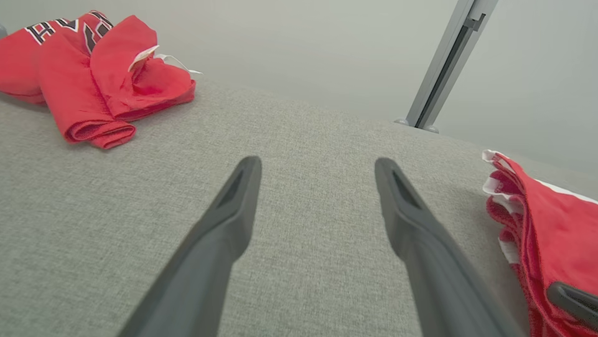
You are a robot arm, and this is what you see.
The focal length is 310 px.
Input: Let me know the depth of the point at <178, 185>. Reply in plain English.
Output: Depth: 23.7 cm.
Input: Which is the closer of the two, the point at <286, 120> or the point at <419, 233>? Reply in plain English.
Output: The point at <419, 233>, by the look of it.
Input: Tell me the distance from the viewpoint to the point at <45, 104>. Reply in plain English.
Output: Estimated at 29.4 cm.
Input: How much more depth does the point at <369, 138> have than the point at <101, 240>? Reply in plain English.
Output: 14.9 cm more distance.
Input: I want to know how far the point at <358, 260> is from the camera. Reply in plain English.
Output: 20.8 cm, roughly.
Input: What's the length of the vector from the point at <358, 260> to the point at <178, 185>? Reply in plain English.
Output: About 14.2 cm, straight-line.
